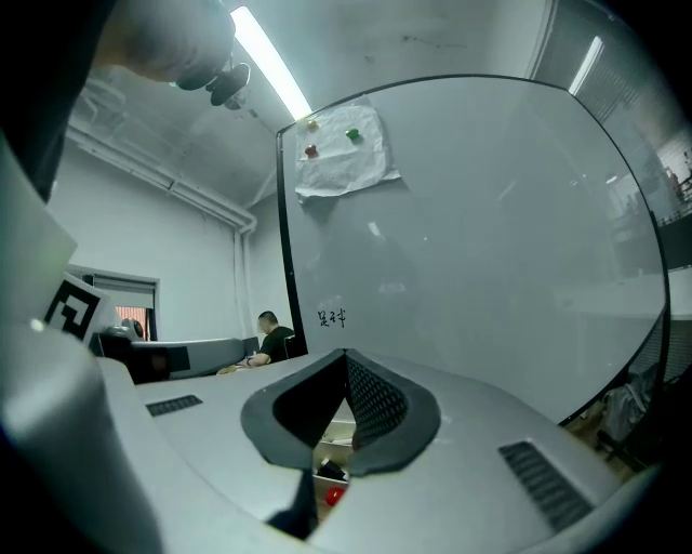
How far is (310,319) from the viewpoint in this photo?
0.866 ft

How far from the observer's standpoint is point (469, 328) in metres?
0.191

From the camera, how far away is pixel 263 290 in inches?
87.80

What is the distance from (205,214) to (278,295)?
161.2 cm

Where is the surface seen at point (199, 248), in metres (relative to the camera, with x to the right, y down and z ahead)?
(-1.905, -0.328, 1.692)

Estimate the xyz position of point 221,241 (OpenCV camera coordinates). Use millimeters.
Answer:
(-1842, -468, 2047)

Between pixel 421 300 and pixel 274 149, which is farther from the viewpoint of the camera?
pixel 274 149

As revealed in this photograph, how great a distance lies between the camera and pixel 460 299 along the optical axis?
0.200 m

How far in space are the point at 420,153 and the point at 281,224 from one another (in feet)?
0.964

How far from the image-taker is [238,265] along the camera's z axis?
222.6cm

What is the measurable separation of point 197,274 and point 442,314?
7.899 feet

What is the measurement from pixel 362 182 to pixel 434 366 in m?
0.313

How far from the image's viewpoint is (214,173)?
5.905 feet

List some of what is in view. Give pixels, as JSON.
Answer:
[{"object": "red magnet", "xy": [335, 495]}]

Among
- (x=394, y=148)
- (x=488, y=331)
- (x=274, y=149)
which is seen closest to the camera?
(x=488, y=331)

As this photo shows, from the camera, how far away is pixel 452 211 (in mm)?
214

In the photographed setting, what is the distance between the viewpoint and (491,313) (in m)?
0.184

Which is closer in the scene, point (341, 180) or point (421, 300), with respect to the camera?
point (421, 300)
